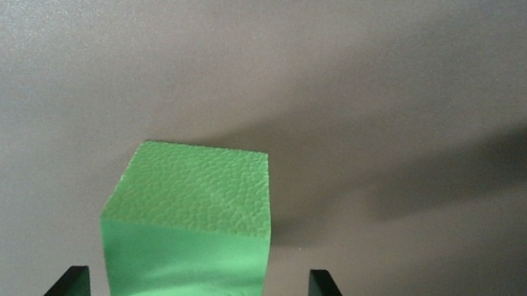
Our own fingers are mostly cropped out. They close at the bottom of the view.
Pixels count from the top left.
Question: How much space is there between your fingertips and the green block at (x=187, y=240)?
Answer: The green block at (x=187, y=240) is 42 mm away.

